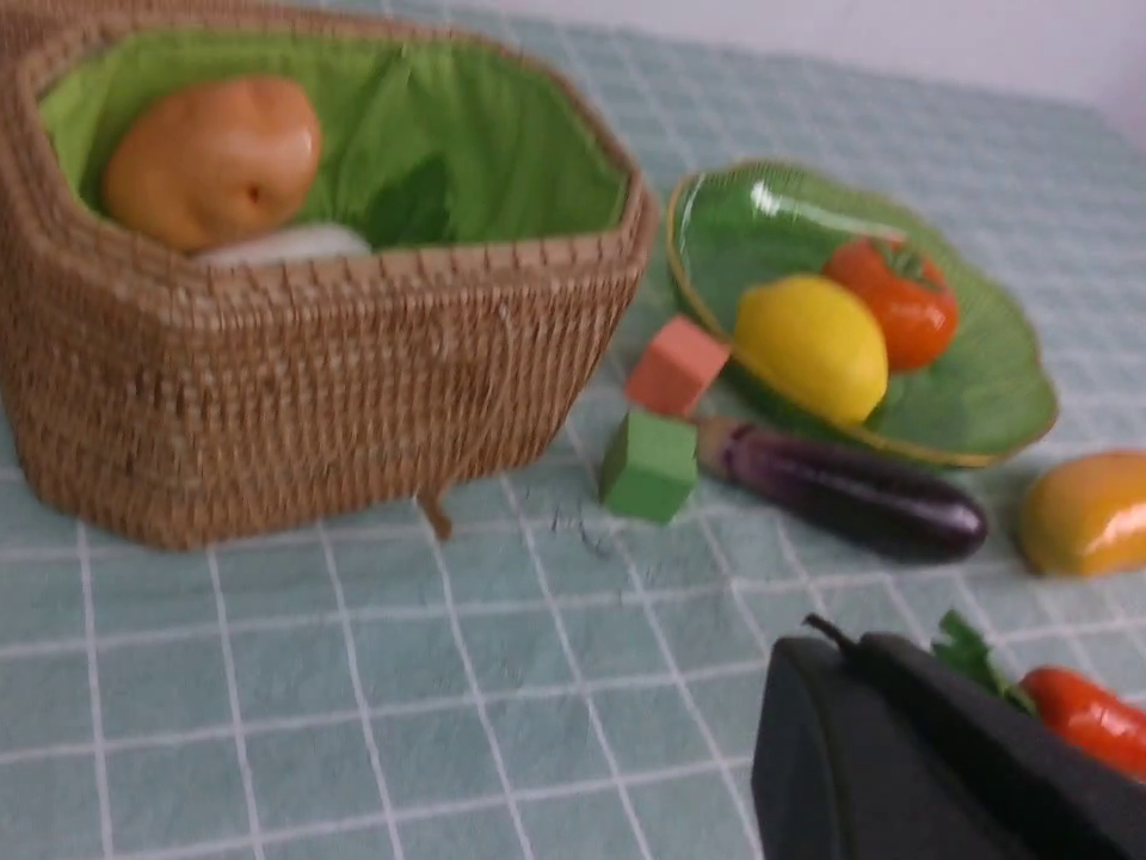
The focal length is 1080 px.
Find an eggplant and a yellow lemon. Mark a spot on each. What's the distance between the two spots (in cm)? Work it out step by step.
Eggplant: at (867, 497), depth ≈ 52.3 cm
Yellow lemon: at (808, 336), depth ≈ 55.8 cm
Offset in the image plane ≈ 8.3 cm
Depth offset = 55.8 - 52.3 = 3.5 cm
Total distance = sqrt(offset in the image plane^2 + depth offset^2) = sqrt(8.3^2 + 3.5^2) = 9.0 cm
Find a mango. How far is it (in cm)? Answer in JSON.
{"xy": [1100, 503], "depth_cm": 54.8}
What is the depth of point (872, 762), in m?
0.087
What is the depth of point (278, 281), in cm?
35.9
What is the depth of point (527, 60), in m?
0.497
